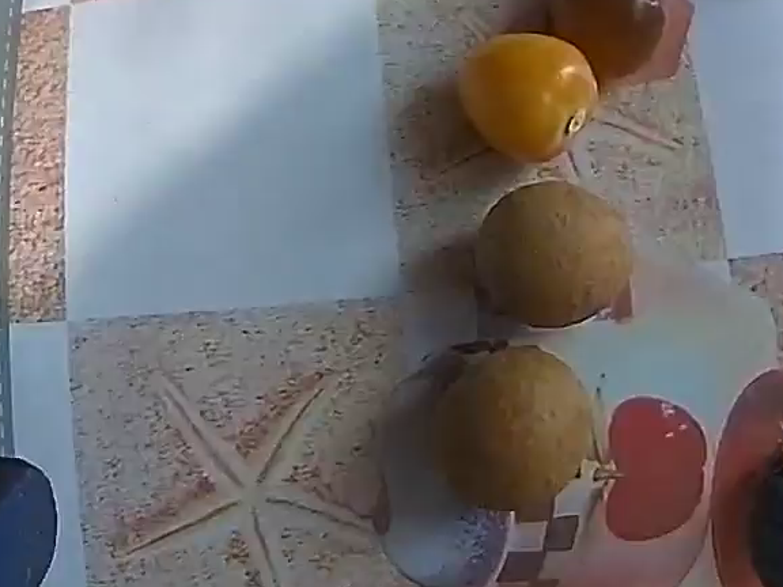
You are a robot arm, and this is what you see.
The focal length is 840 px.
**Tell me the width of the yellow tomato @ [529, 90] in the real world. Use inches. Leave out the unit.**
0.9

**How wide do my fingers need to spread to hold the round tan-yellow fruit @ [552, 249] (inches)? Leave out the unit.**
1.0

